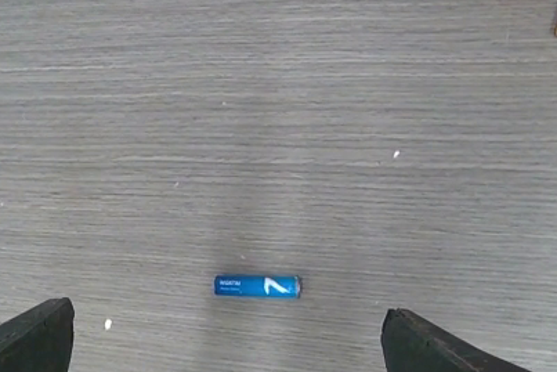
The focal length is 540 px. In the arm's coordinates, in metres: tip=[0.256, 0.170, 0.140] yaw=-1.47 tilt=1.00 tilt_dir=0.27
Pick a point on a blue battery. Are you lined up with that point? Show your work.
Blue battery: pixel (228, 285)
Spot straight below the gripper: (293, 313)
Error right in the image ≈ -0.031 m
Error up in the image ≈ 0.014 m
Image right, in the arm's axes = (cos(yaw), sin(yaw)) = (cos(-1.47), sin(-1.47)) = (0.101, -0.995)
Image up, in the arm's axes = (-sin(yaw), cos(yaw)) = (0.995, 0.101)
Move = error right * image right + error up * image up = -0.031 * (0.101, -0.995) + 0.014 * (0.995, 0.101) = (0.011, 0.032) m
New position = tip + move = (0.256, 0.170) + (0.011, 0.032) = (0.267, 0.202) m
Distance to move = sqrt(0.011^2 + 0.032^2) = 0.034 m
Lined up (within 0.02 m)? 0.034 >= 0.02, so no
